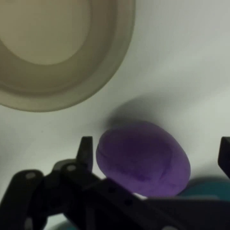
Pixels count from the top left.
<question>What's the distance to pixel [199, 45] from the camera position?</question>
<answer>About 21cm.</answer>
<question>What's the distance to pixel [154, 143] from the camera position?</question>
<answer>About 19cm.</answer>
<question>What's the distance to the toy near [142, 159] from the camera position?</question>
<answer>About 18cm.</answer>
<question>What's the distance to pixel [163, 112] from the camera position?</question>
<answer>About 23cm.</answer>
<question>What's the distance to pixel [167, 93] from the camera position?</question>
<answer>About 23cm.</answer>
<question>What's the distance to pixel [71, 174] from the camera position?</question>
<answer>About 11cm.</answer>
